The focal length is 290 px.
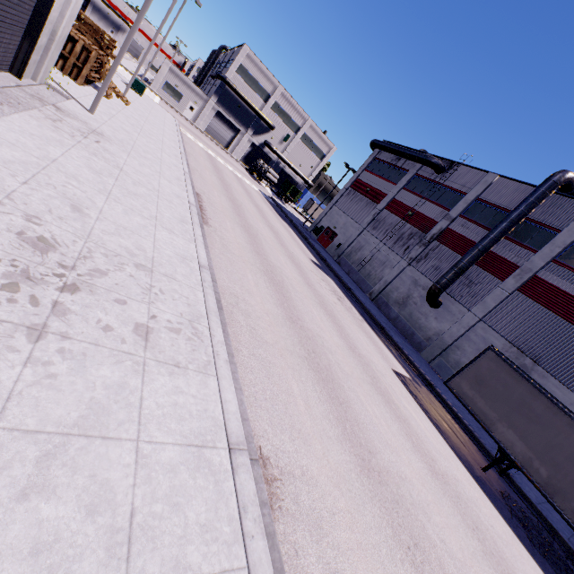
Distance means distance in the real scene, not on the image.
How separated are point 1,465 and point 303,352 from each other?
7.05 metres

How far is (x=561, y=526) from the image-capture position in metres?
12.4

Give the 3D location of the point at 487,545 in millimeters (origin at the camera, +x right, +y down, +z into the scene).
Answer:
(5137, 6631, 7355)

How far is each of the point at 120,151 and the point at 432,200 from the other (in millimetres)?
26957

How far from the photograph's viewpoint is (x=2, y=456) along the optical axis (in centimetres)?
241

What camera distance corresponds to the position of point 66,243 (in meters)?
4.93

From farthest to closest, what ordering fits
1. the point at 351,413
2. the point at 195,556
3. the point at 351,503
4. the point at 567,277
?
1. the point at 567,277
2. the point at 351,413
3. the point at 351,503
4. the point at 195,556

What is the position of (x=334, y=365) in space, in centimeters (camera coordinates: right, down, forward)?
(162, 265, 968)

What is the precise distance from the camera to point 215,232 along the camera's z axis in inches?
470

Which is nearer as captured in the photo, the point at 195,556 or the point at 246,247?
the point at 195,556

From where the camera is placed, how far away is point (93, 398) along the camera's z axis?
3.27 m

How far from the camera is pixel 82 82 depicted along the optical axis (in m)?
14.4

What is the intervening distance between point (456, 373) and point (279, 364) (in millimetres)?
10923

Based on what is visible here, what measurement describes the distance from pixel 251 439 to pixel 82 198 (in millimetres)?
6198

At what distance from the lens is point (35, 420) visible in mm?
2750

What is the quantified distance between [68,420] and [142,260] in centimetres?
380

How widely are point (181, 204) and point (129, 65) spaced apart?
6171 centimetres

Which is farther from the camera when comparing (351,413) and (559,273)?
(559,273)

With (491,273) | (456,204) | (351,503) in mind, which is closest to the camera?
(351,503)

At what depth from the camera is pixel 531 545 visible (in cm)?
928

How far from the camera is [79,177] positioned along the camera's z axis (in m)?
7.04

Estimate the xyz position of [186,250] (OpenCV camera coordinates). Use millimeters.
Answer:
(-2803, -1009, 7973)

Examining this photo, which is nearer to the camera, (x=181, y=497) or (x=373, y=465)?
(x=181, y=497)
